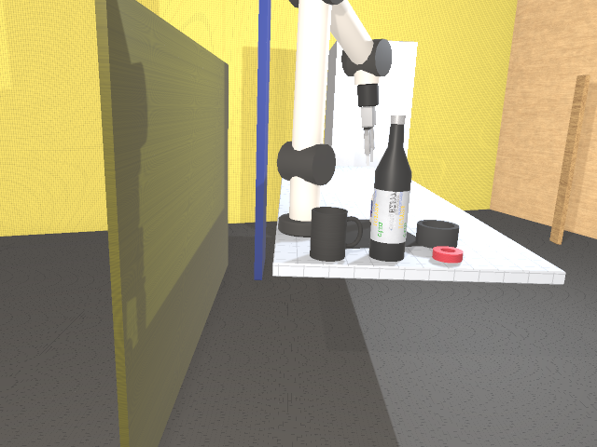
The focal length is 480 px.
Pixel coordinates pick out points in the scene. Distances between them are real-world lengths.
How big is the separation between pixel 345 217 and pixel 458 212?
0.685 m

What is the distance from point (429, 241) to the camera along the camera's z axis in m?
1.122

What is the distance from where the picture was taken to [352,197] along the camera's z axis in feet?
5.666

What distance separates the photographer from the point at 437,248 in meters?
1.060

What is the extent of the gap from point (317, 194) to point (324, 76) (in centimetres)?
27.9

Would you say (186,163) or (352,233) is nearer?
(352,233)

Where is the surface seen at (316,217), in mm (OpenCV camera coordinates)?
(37, -12, 990)

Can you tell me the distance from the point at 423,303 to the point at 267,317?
0.784 m

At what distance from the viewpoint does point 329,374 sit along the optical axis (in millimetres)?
1697

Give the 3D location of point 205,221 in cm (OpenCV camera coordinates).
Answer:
(-38.2, -1.0, 197.9)

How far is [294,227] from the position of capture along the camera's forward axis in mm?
1172

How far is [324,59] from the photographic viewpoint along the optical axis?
43.92 inches

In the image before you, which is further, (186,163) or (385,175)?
(186,163)

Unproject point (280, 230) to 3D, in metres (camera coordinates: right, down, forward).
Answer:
(-0.046, 0.018, 1.207)

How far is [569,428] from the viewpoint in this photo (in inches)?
57.20

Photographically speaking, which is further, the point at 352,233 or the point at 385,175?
the point at 352,233

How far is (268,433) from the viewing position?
1.380 m

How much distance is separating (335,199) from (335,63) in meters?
1.368

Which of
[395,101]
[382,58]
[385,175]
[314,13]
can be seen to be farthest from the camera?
[395,101]

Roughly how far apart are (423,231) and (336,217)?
0.266 m

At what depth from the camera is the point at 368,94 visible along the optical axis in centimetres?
136.6

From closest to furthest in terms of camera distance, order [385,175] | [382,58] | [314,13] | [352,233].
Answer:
[385,175] → [314,13] → [352,233] → [382,58]

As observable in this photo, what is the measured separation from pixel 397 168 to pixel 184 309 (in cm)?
94.8
